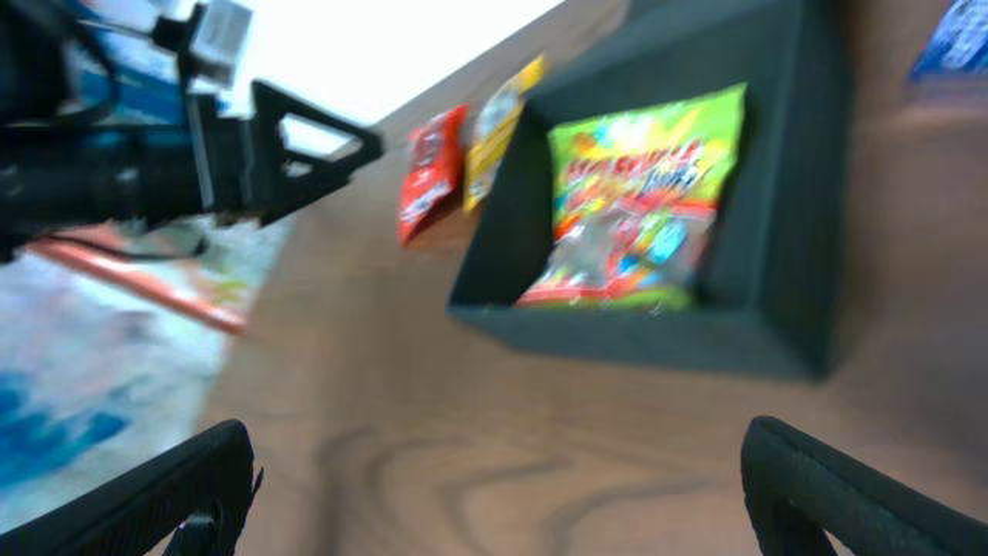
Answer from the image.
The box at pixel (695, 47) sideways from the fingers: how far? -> 11.9 cm right.
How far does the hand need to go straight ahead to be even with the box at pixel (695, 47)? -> 25.0 cm.
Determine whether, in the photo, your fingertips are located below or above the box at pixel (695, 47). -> Below.
